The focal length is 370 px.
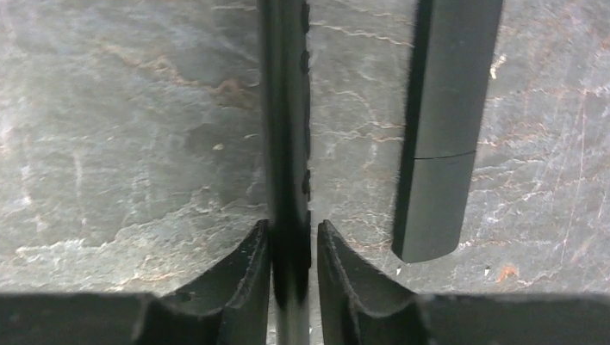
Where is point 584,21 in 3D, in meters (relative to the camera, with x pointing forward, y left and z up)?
(0.198, -0.146, 0.079)

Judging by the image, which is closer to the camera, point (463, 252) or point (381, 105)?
point (381, 105)

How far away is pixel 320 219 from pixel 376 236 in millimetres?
35

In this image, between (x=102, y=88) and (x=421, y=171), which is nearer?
(x=102, y=88)

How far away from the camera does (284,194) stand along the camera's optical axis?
133 mm

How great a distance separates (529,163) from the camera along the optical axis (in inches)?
8.55

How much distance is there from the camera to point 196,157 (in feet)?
0.456

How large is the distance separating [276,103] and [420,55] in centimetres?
7.2

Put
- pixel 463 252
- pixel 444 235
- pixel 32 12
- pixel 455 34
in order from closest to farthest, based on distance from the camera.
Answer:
pixel 32 12
pixel 455 34
pixel 444 235
pixel 463 252

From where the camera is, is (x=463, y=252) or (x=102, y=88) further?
(x=463, y=252)

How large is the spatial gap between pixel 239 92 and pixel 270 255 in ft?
0.201

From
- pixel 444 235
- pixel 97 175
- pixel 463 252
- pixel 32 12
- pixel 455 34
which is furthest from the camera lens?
pixel 463 252

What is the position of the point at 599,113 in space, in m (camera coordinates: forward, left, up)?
(0.229, -0.179, 0.036)

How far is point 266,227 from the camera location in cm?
13.7

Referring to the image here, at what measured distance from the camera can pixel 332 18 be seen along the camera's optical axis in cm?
14.3

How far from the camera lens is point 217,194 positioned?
14.7 centimetres

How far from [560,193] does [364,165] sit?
154 millimetres

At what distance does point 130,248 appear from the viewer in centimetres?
13.9

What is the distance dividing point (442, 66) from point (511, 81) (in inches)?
2.24

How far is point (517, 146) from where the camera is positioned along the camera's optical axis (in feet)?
0.683

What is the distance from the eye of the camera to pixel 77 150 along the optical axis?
0.122 metres

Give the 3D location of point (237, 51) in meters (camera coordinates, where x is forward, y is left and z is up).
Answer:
(0.133, 0.024, 0.043)

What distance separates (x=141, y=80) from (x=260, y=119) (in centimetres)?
4.4
